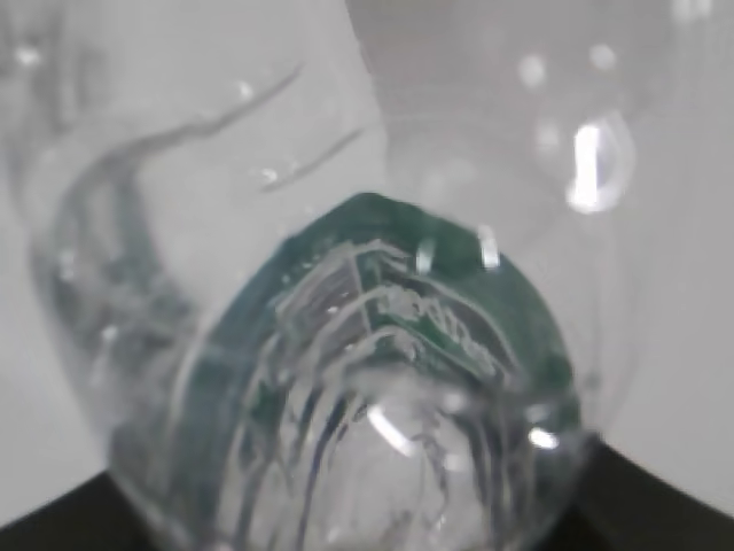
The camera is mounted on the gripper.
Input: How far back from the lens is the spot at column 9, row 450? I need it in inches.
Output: 13.2
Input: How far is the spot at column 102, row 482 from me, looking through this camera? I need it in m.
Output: 0.073
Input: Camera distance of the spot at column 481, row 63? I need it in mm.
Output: 348
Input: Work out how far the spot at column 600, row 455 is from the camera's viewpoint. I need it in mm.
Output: 82
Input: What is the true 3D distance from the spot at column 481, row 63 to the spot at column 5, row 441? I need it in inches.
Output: 14.3
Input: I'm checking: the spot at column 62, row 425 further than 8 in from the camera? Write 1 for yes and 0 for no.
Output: 1
